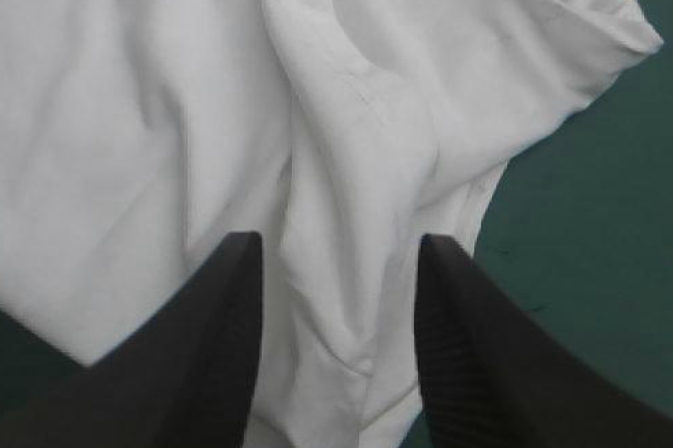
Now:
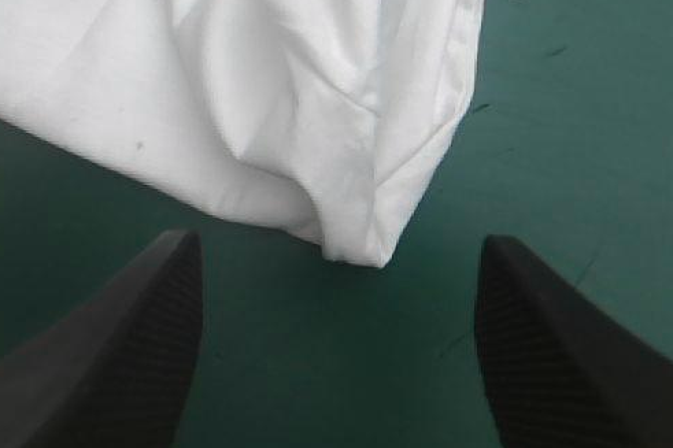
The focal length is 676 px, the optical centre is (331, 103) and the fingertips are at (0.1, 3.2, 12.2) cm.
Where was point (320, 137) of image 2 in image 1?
[314, 400]
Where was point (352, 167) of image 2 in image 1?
[341, 427]
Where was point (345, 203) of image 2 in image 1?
out of view
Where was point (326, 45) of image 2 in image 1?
[330, 311]
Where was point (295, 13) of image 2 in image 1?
[305, 275]
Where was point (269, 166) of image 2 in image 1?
[263, 415]
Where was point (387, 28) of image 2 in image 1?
[386, 290]
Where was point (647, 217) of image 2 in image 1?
out of view
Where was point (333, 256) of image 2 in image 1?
out of view
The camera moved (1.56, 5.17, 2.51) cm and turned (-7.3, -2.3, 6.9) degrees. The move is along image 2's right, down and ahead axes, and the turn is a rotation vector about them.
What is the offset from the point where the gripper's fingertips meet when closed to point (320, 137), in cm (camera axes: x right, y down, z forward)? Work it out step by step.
In image 1: (314, 400)
Lens distortion: small
Without the rotation = (314, 400) rotated by (7.3, 2.3, -6.9) degrees = (370, 301)
Parallax in y = 301 - 137 = 164 px
Pixels from centre = 301 - 103 = 198 px
Depth = (focal length * move down - pixels from centre * move ahead) / parallax = (676 * 5.17 - 198 * 2.51) / 164 = (3494.92 - 496.98) / 164 = 2997.94 / 164 = 18.3 cm
Right of the camera = (x - centre x) * depth / focal length = (320 - 331) * 18.3 / 676 = -0.3 cm
Down from the camera = (y - centre y) * depth / focal length = (137 - 103) * 18.3 / 676 = 0.9 cm
From the fingertips = (right, down, depth) - fingertips = (-0.3, 0.9, 18.3) - (0.1, 3.2, 12.2) = (-0.4, -2.3, 6.1) cm
Between the fingers? no
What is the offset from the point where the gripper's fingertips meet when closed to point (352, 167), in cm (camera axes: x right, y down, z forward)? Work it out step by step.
In image 1: (341, 427)
Lens distortion: small
Without the rotation = (341, 427) rotated by (7.3, 2.3, -6.9) degrees = (399, 323)
Parallax in y = 323 - 167 = 156 px
Pixels from centre = 323 - 103 = 220 px
Depth = (focal length * move down - pixels from centre * move ahead) / parallax = (676 * 5.17 - 220 * 2.51) / 156 = (3494.92 - 552.2) / 156 = 2942.72 / 156 = 18.9 cm
Right of the camera = (x - centre x) * depth / focal length = (352 - 331) * 18.9 / 676 = 0.6 cm
Down from the camera = (y - centre y) * depth / focal length = (167 - 103) * 18.9 / 676 = 1.8 cm
From the fingertips = (right, down, depth) - fingertips = (0.6, 1.8, 18.9) - (0.1, 3.2, 12.2) = (0.5, -1.4, 6.7) cm
Between the fingers? no
